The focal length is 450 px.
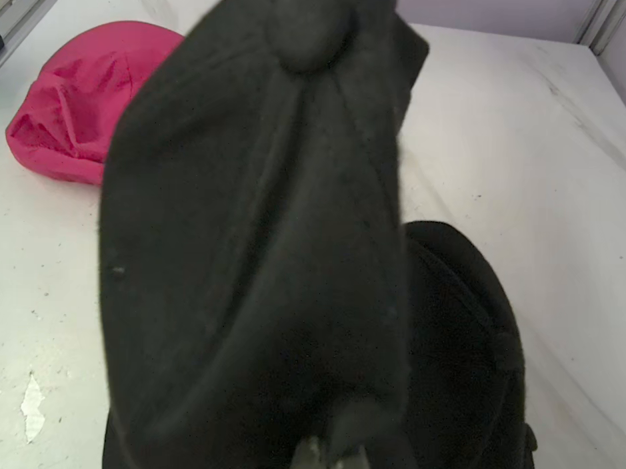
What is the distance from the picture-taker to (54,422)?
10.97 inches

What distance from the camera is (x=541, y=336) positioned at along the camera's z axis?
0.341 m

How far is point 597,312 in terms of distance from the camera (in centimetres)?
35.8

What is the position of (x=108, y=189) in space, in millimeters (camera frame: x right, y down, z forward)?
(-56, -12, 124)

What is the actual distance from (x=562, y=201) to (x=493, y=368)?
0.280 m

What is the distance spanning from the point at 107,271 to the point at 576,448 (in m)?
0.312

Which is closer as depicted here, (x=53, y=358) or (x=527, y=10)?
(x=53, y=358)

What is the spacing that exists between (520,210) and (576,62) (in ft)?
1.005

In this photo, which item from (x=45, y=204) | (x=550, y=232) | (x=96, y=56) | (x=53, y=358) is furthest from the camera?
(x=96, y=56)

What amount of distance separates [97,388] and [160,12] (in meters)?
0.440

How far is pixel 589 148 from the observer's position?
18.90 inches

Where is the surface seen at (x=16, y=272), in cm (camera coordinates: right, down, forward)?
(-21.3, 2.4, 33.1)

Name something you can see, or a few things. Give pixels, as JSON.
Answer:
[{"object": "black cap", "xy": [247, 230]}]

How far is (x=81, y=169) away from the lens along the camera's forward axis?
1.134 ft

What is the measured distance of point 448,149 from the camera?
0.456m

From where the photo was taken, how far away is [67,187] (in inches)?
14.96

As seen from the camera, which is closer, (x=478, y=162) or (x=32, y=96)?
(x=32, y=96)

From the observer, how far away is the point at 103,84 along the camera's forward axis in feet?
1.387
